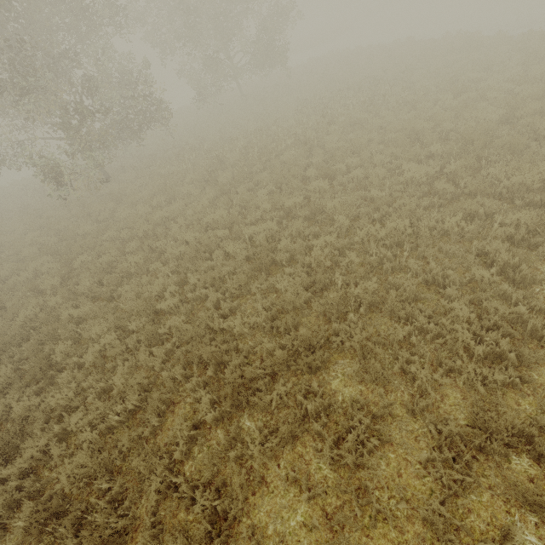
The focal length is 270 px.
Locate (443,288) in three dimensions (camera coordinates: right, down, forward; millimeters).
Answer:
(3267, 301, 5215)

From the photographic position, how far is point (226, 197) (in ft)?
33.2

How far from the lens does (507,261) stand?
4.95 metres

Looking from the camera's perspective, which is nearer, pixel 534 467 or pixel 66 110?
pixel 534 467

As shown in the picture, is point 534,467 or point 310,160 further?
point 310,160

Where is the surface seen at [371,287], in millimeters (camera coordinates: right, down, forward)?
(1889, 284, 5188)

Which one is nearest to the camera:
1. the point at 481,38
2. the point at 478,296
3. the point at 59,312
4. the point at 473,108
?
the point at 478,296

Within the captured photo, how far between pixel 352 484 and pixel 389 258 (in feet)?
13.7

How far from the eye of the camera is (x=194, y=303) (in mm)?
7051

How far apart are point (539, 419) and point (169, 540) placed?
4711 mm

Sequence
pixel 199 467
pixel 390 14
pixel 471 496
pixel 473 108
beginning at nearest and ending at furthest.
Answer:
pixel 471 496 → pixel 199 467 → pixel 473 108 → pixel 390 14

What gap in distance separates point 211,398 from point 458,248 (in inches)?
226

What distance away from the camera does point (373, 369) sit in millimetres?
4176

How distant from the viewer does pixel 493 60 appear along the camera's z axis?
12422 millimetres

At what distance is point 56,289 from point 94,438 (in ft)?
21.2

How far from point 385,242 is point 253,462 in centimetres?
501

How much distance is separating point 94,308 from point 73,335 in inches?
33.6

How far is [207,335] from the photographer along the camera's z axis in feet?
19.3

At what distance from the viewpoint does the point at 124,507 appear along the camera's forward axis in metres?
3.97

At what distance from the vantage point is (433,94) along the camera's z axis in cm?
1170

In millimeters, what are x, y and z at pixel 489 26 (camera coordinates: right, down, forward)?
(16118, -18271, 20266)

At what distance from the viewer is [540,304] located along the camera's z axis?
4.35 metres

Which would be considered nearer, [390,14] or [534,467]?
[534,467]
